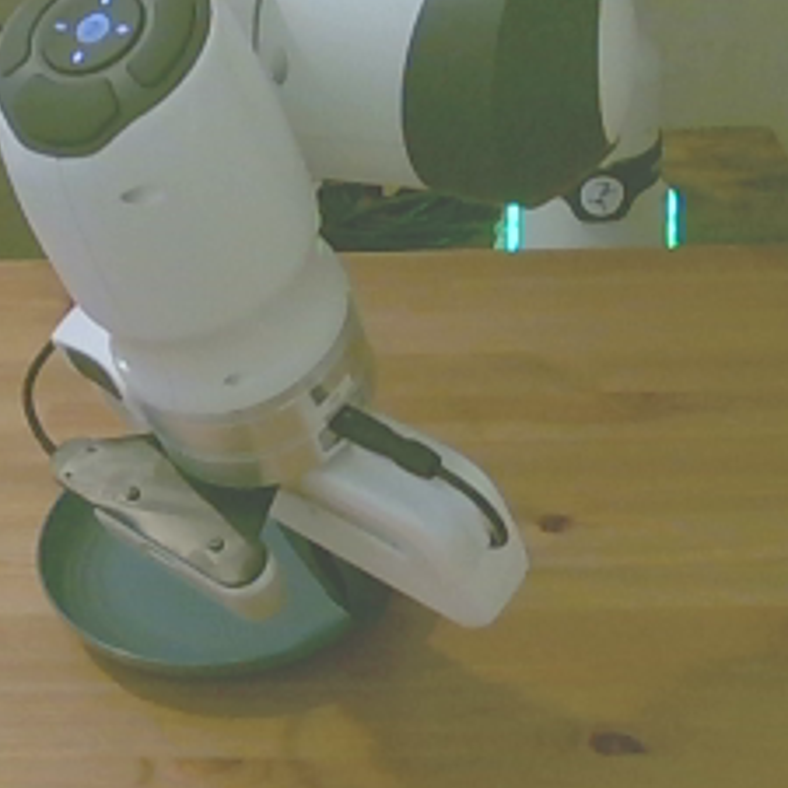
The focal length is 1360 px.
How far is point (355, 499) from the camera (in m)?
0.486
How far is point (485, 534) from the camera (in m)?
0.475
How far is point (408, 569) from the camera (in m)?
0.506
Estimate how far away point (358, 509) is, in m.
0.490
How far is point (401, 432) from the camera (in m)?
0.494
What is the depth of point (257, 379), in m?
0.448
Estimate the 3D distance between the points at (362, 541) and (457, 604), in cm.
4.5
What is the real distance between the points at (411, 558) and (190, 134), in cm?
18.8
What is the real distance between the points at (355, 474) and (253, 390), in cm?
5.8
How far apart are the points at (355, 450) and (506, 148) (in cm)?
12.9
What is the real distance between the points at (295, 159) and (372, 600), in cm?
26.7
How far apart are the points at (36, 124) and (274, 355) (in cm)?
11.2
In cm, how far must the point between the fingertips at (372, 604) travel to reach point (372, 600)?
2.6
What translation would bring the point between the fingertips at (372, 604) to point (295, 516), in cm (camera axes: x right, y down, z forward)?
-3.0, -5.4, -9.8
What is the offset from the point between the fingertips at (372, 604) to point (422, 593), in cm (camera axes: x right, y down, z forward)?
2.1, -2.9, -13.4
